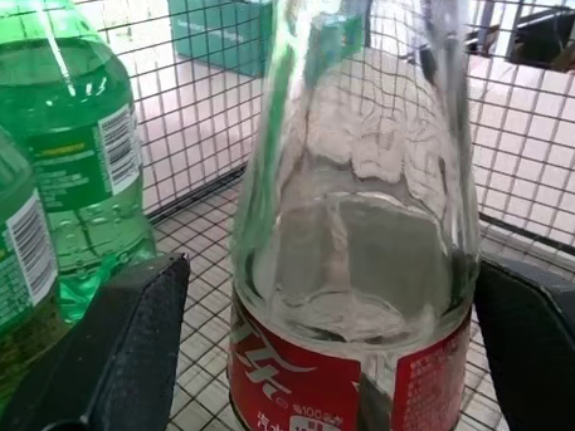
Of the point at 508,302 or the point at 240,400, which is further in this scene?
the point at 240,400

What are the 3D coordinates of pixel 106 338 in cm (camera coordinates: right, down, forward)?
(-2.4, 1.7, 6.5)

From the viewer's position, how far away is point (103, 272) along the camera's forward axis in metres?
0.208

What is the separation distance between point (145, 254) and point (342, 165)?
6.59 inches

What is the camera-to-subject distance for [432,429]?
0.318 ft

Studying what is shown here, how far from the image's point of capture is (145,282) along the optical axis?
0.079 m

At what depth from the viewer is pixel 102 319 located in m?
0.069

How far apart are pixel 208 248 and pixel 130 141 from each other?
0.364 ft

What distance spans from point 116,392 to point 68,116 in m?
0.130

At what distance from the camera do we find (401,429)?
3.66 inches

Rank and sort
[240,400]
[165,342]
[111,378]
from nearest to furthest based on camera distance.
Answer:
[111,378] → [165,342] → [240,400]

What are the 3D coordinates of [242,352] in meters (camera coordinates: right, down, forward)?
(-0.009, 0.029, 0.102)

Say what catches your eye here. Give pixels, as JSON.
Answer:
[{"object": "glass bottle", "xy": [357, 244]}]

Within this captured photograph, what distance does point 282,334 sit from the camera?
0.302 feet

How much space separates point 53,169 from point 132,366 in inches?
4.84

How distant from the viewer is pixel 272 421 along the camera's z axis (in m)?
0.100

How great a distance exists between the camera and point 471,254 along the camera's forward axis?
0.292ft

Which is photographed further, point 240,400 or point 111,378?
point 240,400
